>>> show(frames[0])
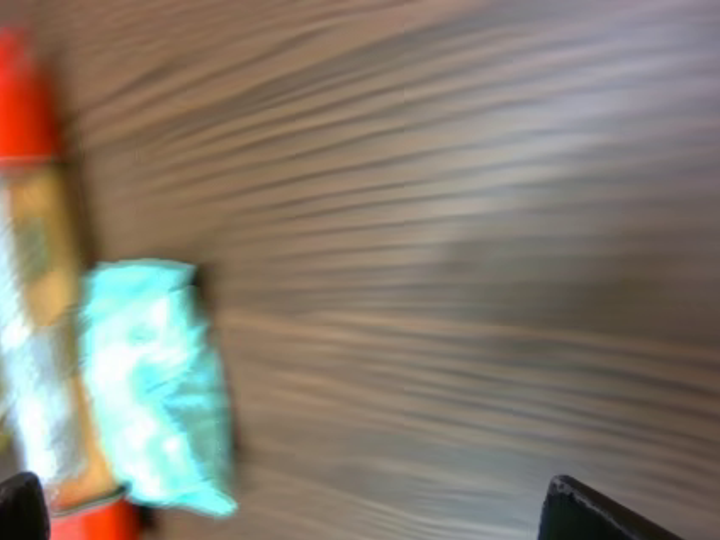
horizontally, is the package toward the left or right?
Left.
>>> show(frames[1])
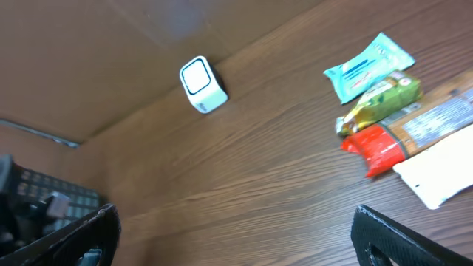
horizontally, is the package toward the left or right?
Right.
